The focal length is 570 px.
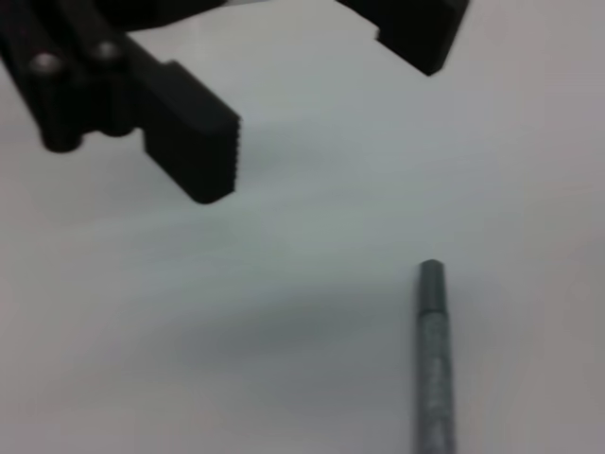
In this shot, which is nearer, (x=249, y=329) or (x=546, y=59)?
(x=249, y=329)

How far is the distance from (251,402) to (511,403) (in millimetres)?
102

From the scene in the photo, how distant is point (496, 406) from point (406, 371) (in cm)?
3.7

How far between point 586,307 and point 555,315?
1.6 centimetres

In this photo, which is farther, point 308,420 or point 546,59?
point 546,59

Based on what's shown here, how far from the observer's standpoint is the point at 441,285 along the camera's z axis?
0.261 m

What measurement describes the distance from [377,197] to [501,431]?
0.144 meters

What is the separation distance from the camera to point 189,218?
0.312 meters

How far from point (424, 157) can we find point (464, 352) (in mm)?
141

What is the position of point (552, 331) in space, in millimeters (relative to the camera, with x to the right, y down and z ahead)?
(106, 45, 251)

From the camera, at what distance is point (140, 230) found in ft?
1.007

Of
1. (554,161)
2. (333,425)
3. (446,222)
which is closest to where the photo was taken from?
(333,425)

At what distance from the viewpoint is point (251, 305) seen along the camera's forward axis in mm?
266

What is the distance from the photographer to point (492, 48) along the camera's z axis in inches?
17.81

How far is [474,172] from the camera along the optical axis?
0.336 meters

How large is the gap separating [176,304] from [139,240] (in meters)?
0.051

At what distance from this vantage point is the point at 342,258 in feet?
0.942

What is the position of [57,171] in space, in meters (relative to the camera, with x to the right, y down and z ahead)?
(-0.152, -0.034, 0.348)

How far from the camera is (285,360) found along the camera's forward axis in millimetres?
243

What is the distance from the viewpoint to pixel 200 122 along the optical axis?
0.394ft

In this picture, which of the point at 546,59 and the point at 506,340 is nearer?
the point at 506,340

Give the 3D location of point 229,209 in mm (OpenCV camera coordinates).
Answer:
(-44, -10, 318)

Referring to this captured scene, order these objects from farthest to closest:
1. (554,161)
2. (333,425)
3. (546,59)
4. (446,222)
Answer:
(546,59), (554,161), (446,222), (333,425)
